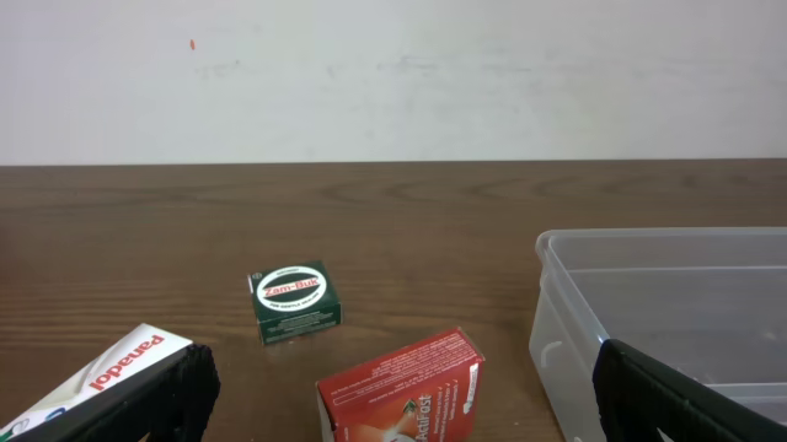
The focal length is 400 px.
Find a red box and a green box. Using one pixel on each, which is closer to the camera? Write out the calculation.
Red box: pixel (400, 399), depth: about 19.5 cm
Green box: pixel (296, 302), depth: about 31.3 cm
Depths: 19.5 < 31.3
Answer: red box
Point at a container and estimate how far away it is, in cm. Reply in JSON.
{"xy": [676, 290], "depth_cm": 30.0}
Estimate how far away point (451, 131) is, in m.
0.60
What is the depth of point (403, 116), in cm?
58.5
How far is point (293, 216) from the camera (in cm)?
47.3
